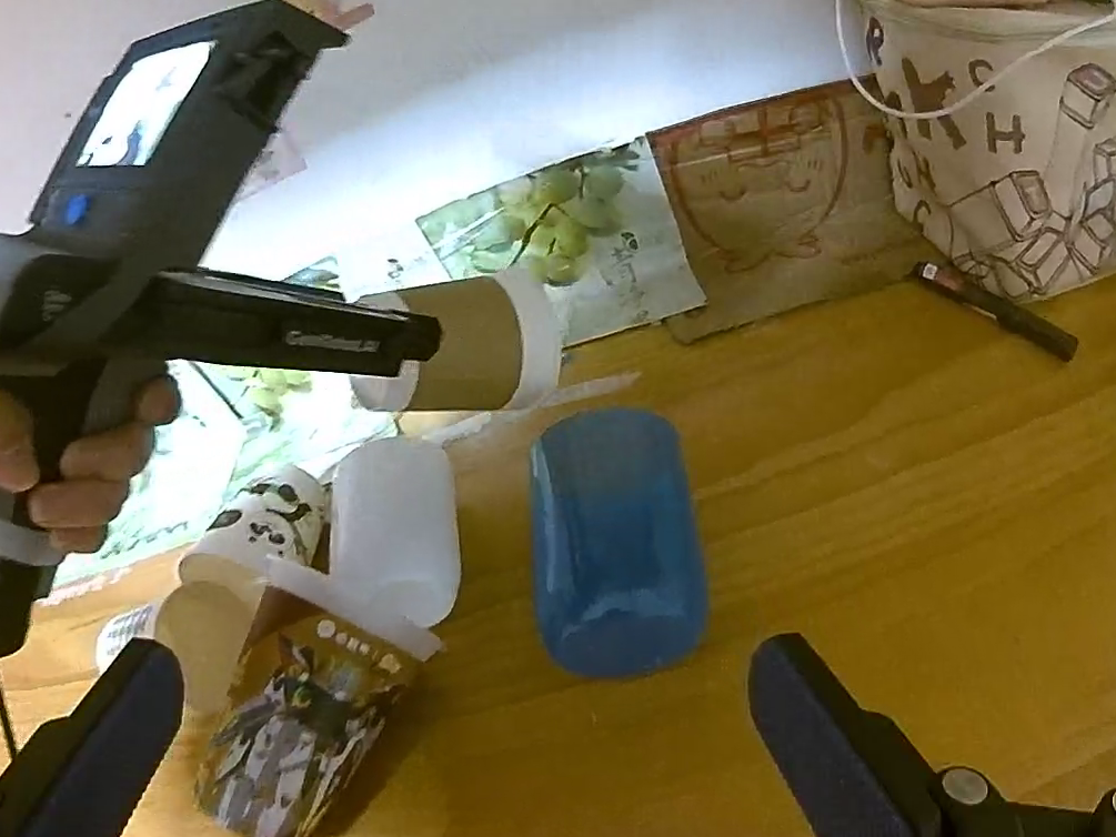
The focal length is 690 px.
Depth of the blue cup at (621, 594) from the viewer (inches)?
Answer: 9.3 in
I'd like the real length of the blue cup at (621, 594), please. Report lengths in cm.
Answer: 11.0 cm
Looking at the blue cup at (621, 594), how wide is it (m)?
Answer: 0.064 m
